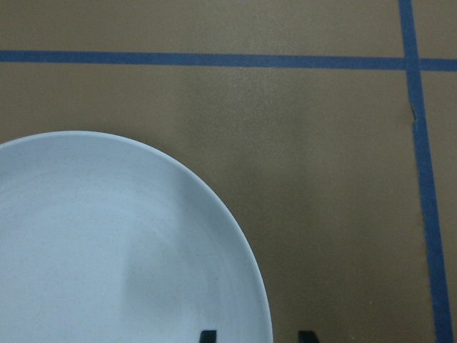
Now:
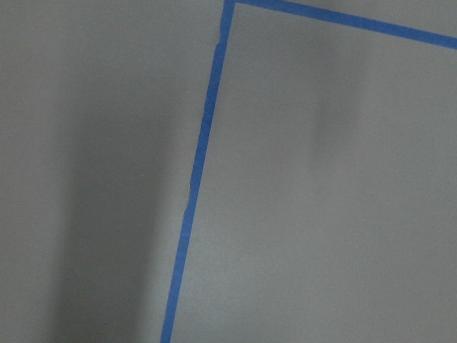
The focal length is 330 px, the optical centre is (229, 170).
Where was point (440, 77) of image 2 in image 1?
out of view
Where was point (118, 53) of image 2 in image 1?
[284, 153]
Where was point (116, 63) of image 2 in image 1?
[284, 167]
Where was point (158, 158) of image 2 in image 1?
[376, 302]
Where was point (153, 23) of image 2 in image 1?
[324, 109]
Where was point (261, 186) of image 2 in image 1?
out of view
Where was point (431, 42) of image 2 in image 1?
out of view
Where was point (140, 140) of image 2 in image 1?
[341, 276]
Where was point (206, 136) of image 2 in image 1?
[442, 252]
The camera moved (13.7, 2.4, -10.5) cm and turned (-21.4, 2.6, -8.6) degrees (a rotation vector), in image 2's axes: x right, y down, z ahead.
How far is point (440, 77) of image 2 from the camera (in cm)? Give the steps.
Same point in image 1: out of view, so can't triangulate
Depth by eye ≈ 31.8 cm
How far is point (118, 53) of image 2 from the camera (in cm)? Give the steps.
Same point in image 1: (284, 153)
Lens distortion: small
Corrected for the turn = (284, 153) rotated by (21.4, -2.6, 8.6) degrees = (285, 30)
Shift in x = 285 - 118 = 167 px
Pixels from centre = 285 - 229 = 56 px
Depth = (focal length · move right - pixels from centre · move ahead) / shift = (330 · 13.7 - 56 · (-10.5)) / 167 = (4521 - (-588)) / 167 = 5109 / 167 = 30.6 cm
